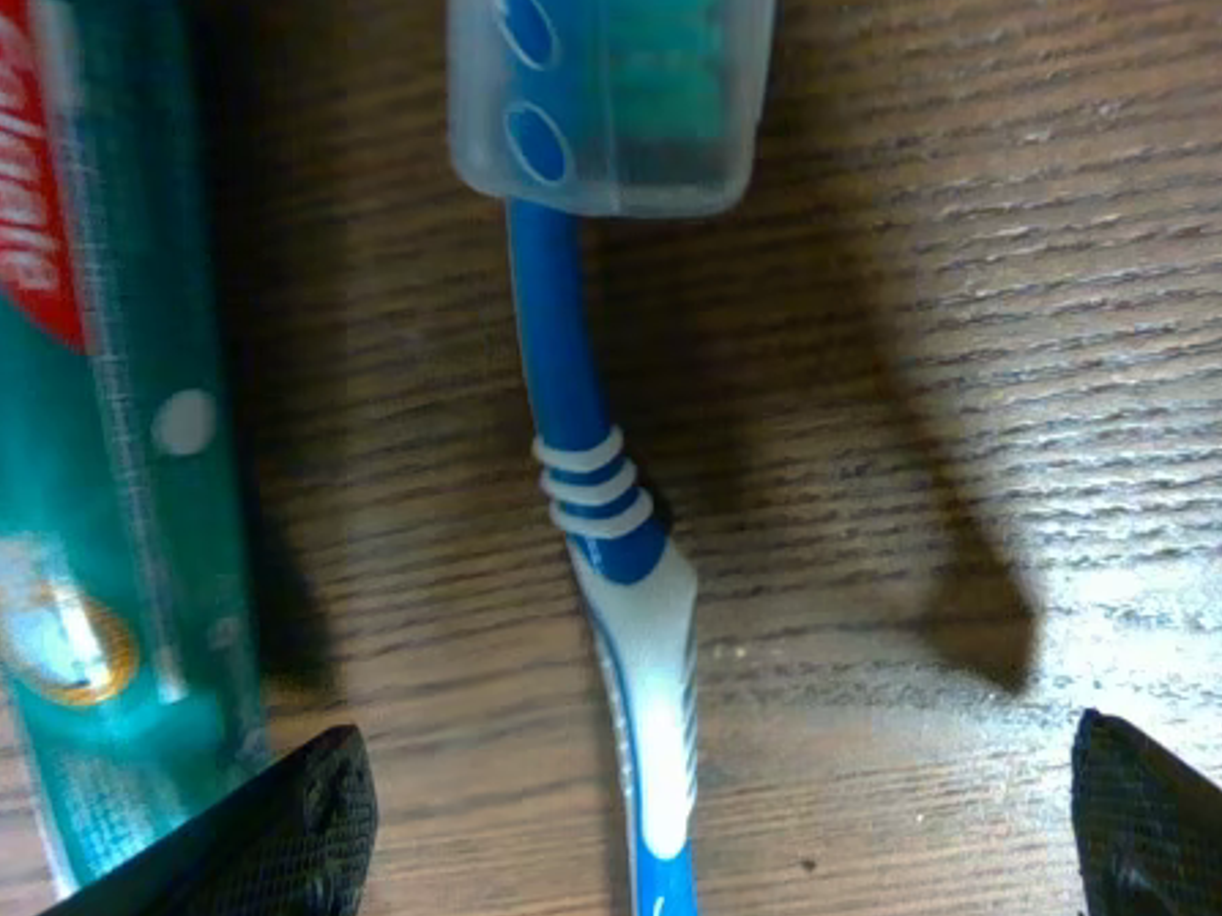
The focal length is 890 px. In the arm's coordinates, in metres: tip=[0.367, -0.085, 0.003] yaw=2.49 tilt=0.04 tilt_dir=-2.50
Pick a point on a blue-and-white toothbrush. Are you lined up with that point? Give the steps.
Blue-and-white toothbrush: pixel (608, 53)
Spot straight below the gripper: (687, 772)
Offset right in the picture: about -0.006 m
Offset up in the picture: about 0.071 m
Picture right, in the arm's axes = (cos(yaw), sin(yaw)) = (cos(2.49), sin(2.49)) = (-0.795, 0.606)
Picture up, in the arm's axes = (-sin(yaw), cos(yaw)) = (-0.606, -0.795)
Move = offset right * picture right + offset up * picture up = -0.006 * (-0.795, 0.606) + 0.071 * (-0.606, -0.795) = (-0.038, -0.060) m
Goal = tip + move = (0.367, -0.085) + (-0.038, -0.060) = (0.329, -0.145) m
Distance to move = sqrt((-0.038)^2 + (-0.060)^2) = 0.071 m
Lined up (within 0.02 m)? 0.071 >= 0.02, so no
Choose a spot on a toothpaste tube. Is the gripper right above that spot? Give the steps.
Toothpaste tube: pixel (15, 58)
Spot straight below the gripper: (687, 772)
Offset right in the picture: about -0.046 m
Offset up in the picture: about 0.070 m
Picture right, in the arm's axes = (cos(yaw), sin(yaw)) = (cos(2.49), sin(2.49)) = (-0.795, 0.606)
Picture up, in the arm's axes = (-sin(yaw), cos(yaw)) = (-0.606, -0.795)
Move = offset right * picture right + offset up * picture up = -0.046 * (-0.795, 0.606) + 0.070 * (-0.606, -0.795) = (-0.006, -0.084) m
Goal = tip + move = (0.367, -0.085) + (-0.006, -0.084) = (0.361, -0.169) m
Distance to move = sqrt((-0.006)^2 + (-0.084)^2) = 0.084 m
Lined up (within 0.02 m)? 0.084 >= 0.02, so no
